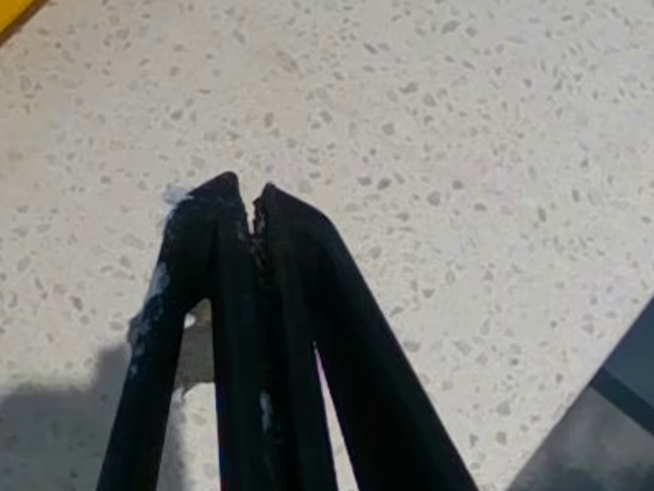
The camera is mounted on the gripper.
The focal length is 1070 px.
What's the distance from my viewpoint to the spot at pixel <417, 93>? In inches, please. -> 13.0 in.
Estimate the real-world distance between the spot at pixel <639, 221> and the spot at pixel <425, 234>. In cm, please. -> Just about 6.1 cm.
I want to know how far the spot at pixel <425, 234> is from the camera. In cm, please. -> Looks like 31.5 cm.
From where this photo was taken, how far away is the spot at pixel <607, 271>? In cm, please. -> Estimated at 31.8 cm.
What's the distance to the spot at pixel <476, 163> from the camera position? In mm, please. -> Approximately 325 mm.
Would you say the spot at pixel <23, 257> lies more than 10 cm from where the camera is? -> Yep
